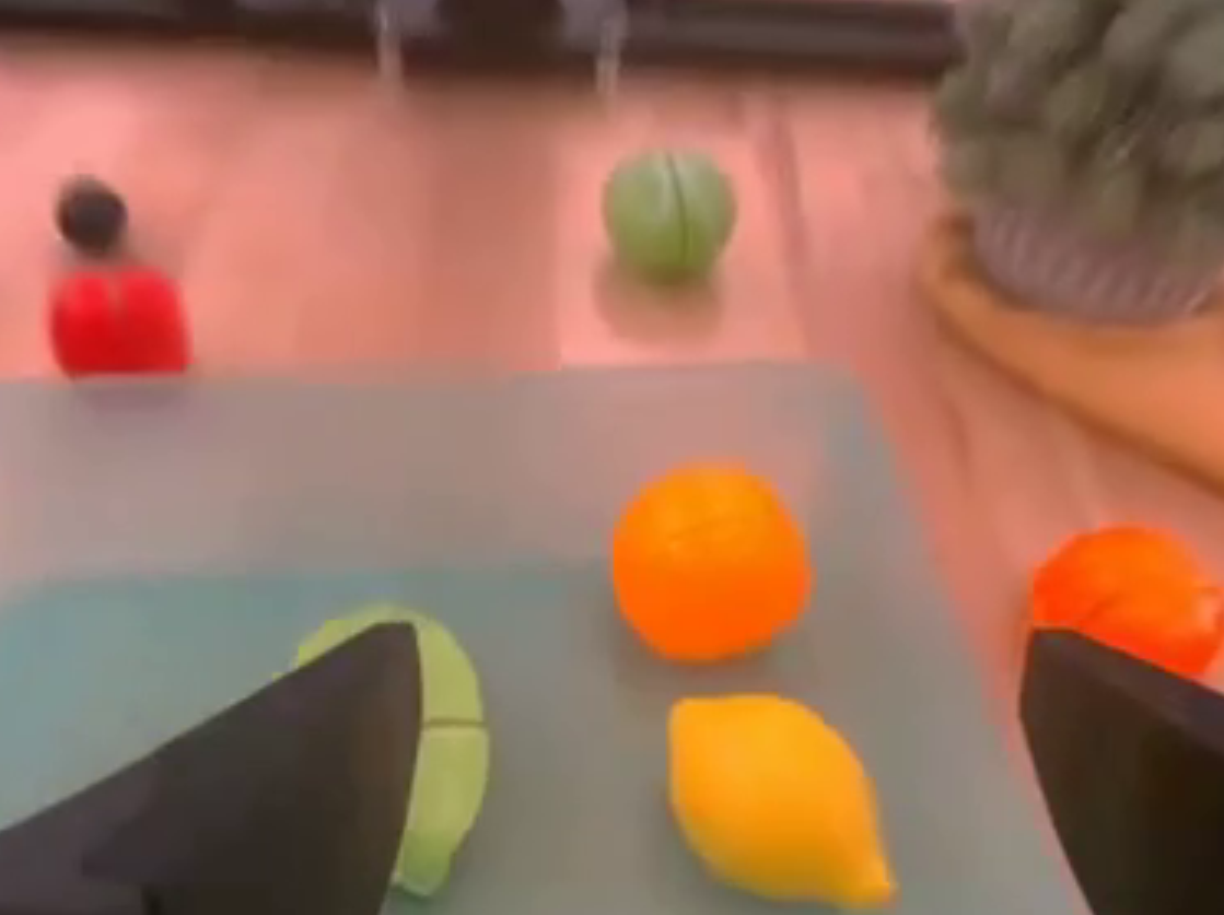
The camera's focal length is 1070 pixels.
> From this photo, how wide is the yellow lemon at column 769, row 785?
roughly 5 centimeters
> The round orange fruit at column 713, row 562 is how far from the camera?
roughly 28 centimeters
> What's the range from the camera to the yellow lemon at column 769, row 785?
roughly 24 centimeters
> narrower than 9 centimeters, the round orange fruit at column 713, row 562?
yes
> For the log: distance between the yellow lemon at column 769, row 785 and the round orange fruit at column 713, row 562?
roughly 6 centimeters
